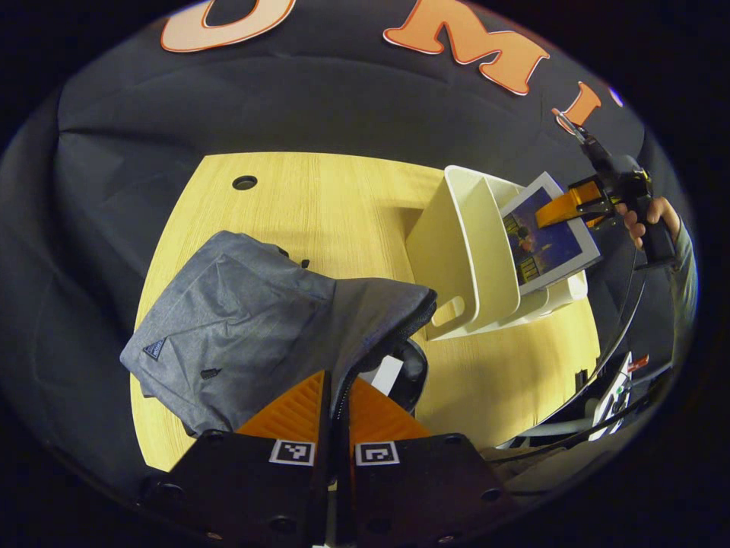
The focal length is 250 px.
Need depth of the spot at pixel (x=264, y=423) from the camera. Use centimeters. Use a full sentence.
The spot at pixel (x=264, y=423) sits 7.5 cm from the camera.
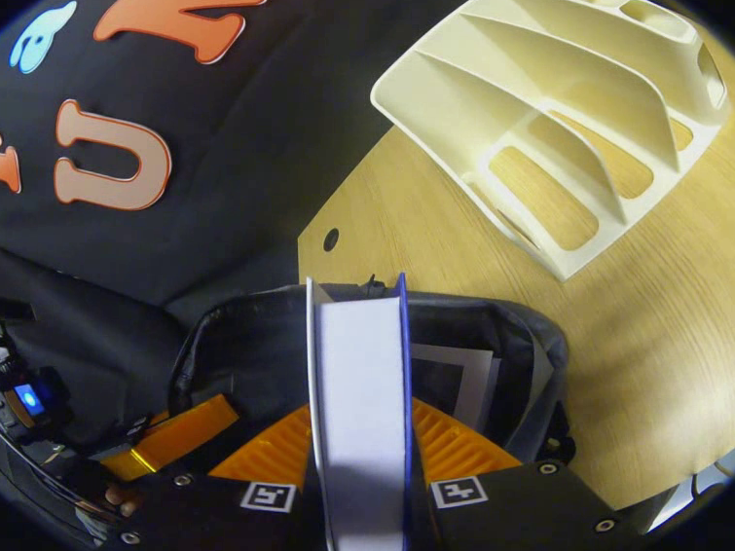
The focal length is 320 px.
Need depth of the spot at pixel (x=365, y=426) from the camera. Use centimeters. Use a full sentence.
The spot at pixel (x=365, y=426) sits 10.5 cm from the camera.
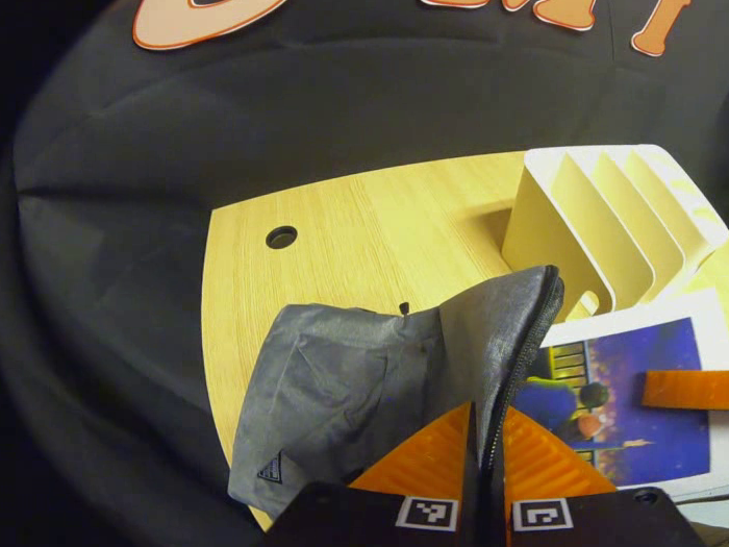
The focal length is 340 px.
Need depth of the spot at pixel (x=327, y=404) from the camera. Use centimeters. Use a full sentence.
The spot at pixel (x=327, y=404) sits 33.4 cm from the camera.
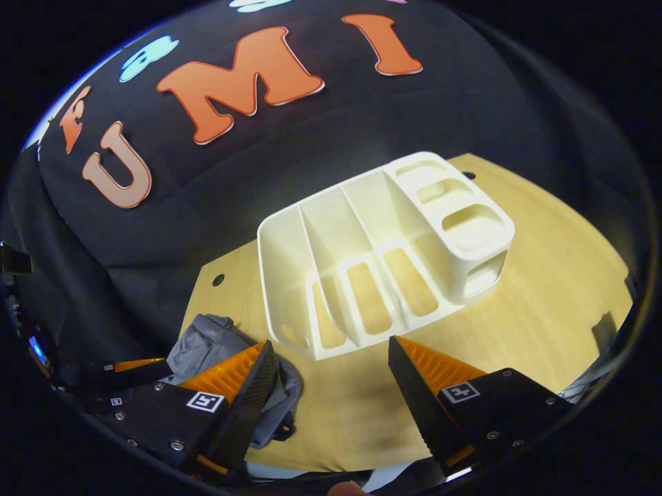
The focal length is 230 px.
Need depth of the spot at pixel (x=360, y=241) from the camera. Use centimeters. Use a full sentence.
The spot at pixel (x=360, y=241) sits 43.5 cm from the camera.
